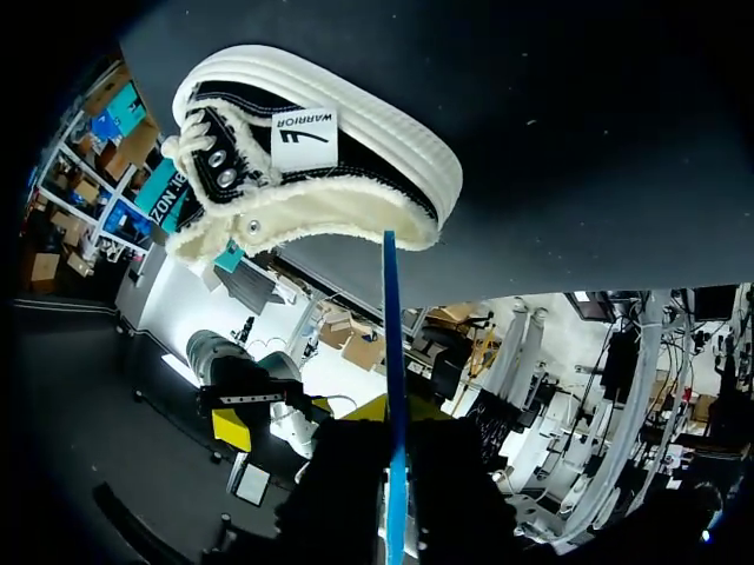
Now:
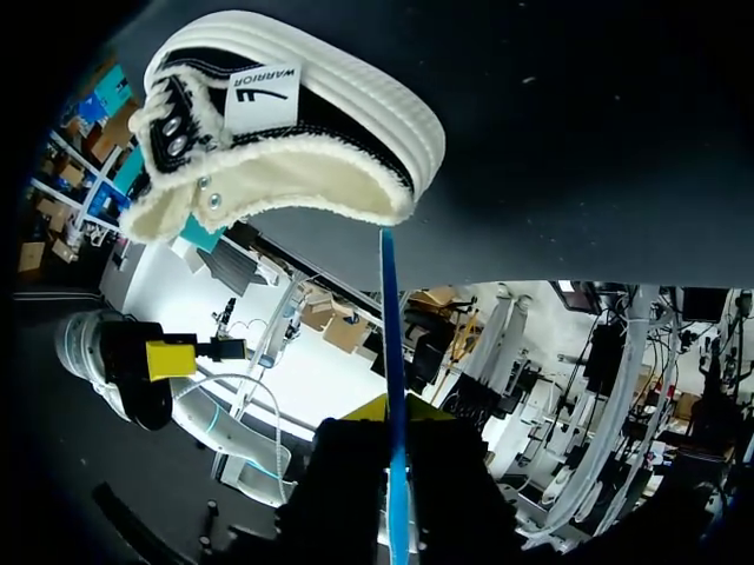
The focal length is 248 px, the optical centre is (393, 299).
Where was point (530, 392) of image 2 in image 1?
[548, 405]
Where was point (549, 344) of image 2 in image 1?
[566, 355]
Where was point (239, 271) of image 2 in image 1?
[256, 290]
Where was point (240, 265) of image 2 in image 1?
[258, 284]
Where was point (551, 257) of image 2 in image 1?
[560, 270]
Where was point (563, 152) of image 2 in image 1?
[562, 181]
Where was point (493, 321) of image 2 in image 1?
[510, 336]
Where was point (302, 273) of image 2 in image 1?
[320, 292]
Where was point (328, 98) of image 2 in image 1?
[361, 140]
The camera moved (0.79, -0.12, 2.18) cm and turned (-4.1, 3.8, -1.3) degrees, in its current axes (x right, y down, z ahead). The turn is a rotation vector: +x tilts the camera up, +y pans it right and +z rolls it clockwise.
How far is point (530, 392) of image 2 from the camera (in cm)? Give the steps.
In image 1: (548, 405)
Lens distortion: too large to triangulate
Estimated depth ≈ 375.5 cm
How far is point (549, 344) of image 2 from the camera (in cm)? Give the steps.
In image 1: (566, 355)
Lens distortion: too large to triangulate
Estimated depth ≈ 249.9 cm
